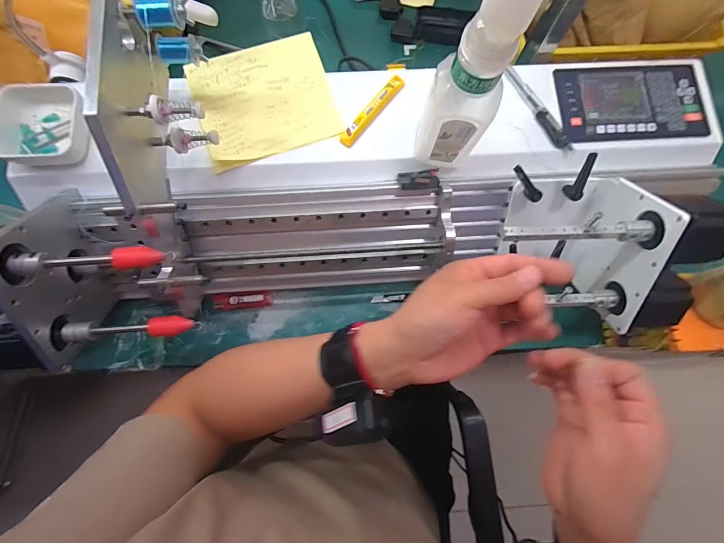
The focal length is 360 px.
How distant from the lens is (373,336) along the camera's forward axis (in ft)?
0.99

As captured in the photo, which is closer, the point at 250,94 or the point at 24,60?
the point at 250,94

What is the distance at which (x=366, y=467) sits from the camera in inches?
16.99

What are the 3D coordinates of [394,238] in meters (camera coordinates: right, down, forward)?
(0.040, -0.040, 0.440)

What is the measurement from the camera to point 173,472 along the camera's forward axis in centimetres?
30.2

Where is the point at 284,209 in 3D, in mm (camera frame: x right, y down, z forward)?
(-88, -71, 411)

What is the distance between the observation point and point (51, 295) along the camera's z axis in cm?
36.0

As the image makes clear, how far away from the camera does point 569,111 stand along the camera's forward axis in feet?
1.35

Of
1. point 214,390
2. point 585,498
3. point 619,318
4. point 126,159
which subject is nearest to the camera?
point 585,498

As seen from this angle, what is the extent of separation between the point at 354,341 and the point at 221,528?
16.5 centimetres

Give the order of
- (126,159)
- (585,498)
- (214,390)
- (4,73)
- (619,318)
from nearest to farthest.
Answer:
(585,498), (126,159), (214,390), (619,318), (4,73)

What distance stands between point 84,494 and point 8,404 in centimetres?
104.4

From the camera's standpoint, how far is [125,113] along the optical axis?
30.4 centimetres

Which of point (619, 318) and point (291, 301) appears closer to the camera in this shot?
point (619, 318)

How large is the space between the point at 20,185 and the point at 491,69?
0.49 meters

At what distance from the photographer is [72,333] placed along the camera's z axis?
0.36 metres

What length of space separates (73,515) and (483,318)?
0.34 metres

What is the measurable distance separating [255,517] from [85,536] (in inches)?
4.50

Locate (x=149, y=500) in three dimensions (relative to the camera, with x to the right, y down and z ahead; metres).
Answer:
(-0.167, 0.180, 0.284)

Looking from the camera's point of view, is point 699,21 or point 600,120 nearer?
point 600,120

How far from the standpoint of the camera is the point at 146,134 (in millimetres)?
337

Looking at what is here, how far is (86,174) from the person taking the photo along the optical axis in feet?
1.29

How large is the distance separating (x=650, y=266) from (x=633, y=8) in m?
0.38
